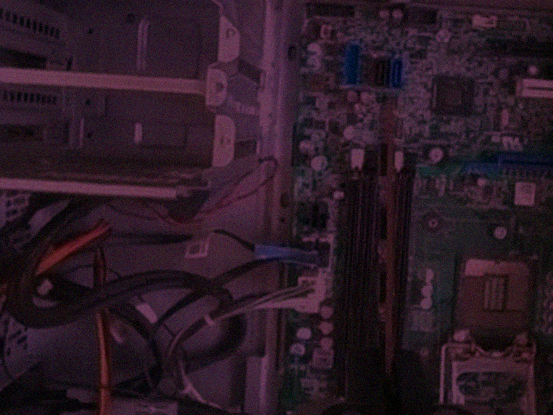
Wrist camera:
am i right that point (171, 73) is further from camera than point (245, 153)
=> yes
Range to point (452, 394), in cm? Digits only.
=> 35
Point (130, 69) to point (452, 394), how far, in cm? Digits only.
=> 26
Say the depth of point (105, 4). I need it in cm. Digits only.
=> 37
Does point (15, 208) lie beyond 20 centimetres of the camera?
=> yes
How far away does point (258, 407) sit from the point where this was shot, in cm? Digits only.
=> 38
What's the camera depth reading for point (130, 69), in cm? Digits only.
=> 38
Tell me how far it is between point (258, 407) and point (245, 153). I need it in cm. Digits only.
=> 16
